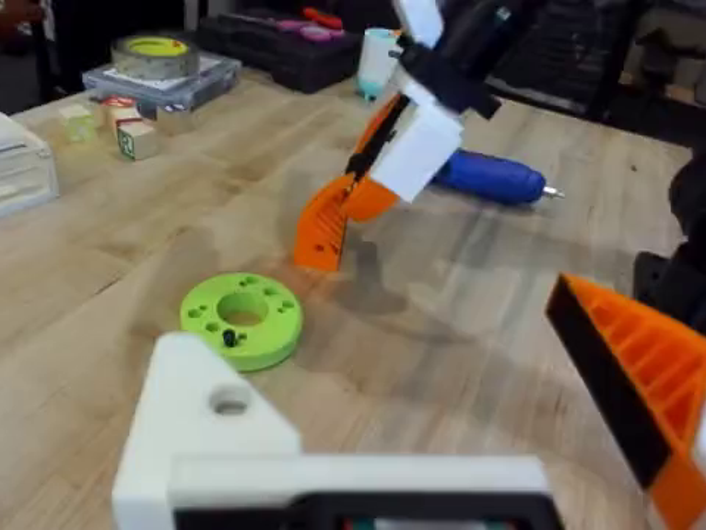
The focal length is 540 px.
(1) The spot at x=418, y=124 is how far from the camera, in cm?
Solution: Roughly 36 cm from the viewpoint.
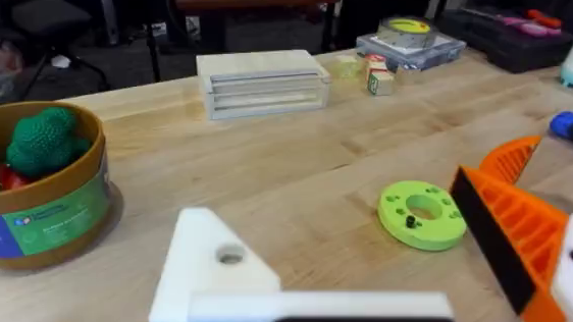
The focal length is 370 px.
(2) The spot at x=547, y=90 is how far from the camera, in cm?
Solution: Roughly 69 cm from the viewpoint.
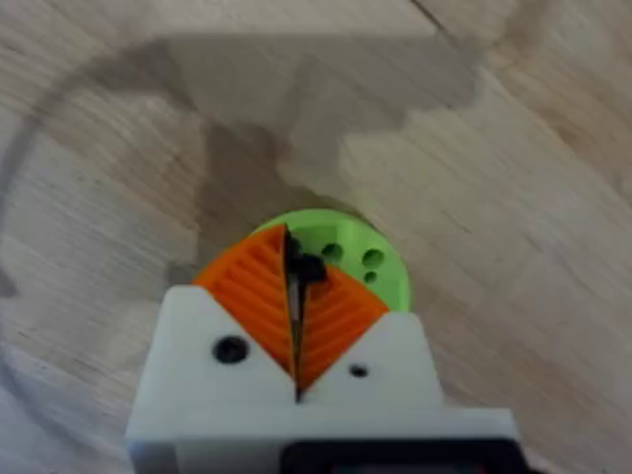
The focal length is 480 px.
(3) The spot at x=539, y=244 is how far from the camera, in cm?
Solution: Roughly 25 cm from the viewpoint.
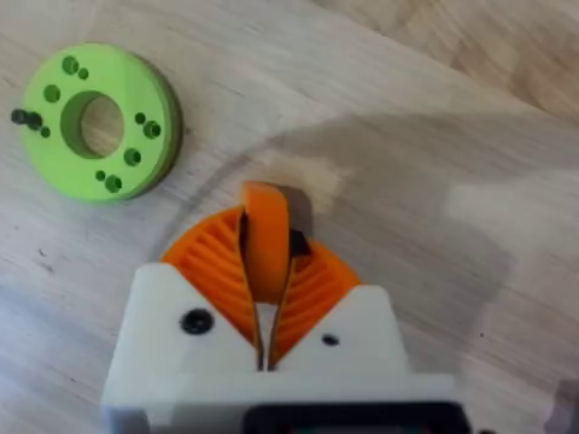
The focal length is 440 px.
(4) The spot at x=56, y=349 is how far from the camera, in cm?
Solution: Roughly 28 cm from the viewpoint.
